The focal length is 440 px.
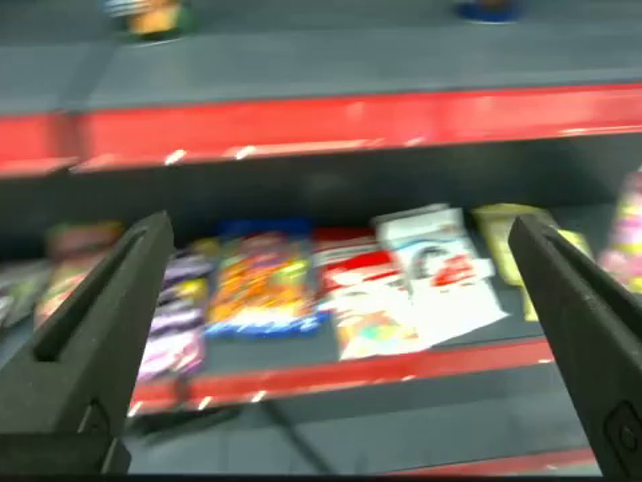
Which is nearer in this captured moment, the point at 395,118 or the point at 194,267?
the point at 395,118

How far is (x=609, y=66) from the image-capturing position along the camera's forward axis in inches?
15.22

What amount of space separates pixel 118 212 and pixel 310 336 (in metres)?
0.417

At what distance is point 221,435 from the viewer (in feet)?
3.125

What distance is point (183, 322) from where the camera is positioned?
0.668 meters

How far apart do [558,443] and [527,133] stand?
886 millimetres

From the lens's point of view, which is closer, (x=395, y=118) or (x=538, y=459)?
(x=395, y=118)

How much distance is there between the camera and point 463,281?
71.3 cm

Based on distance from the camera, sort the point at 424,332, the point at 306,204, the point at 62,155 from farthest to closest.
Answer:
1. the point at 306,204
2. the point at 424,332
3. the point at 62,155

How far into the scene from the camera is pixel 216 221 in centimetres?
81.4

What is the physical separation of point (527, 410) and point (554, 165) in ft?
1.874

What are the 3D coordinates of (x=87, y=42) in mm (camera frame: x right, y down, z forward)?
(-244, -207, 452)

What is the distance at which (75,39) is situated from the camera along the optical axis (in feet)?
1.507

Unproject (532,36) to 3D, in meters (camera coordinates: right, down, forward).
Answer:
(0.212, -0.205, 0.445)

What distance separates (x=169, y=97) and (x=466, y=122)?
244mm

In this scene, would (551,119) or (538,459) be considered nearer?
(551,119)

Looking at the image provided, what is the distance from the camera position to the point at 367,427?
98.0cm

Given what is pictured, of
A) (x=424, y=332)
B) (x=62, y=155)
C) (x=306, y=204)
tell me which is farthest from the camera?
(x=306, y=204)

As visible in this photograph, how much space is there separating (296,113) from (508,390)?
0.959 metres

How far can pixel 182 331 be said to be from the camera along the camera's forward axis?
658 millimetres

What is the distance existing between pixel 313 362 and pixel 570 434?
2.354 feet

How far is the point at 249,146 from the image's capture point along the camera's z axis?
356 millimetres

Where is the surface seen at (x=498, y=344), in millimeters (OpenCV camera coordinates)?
(276, 162, 687)
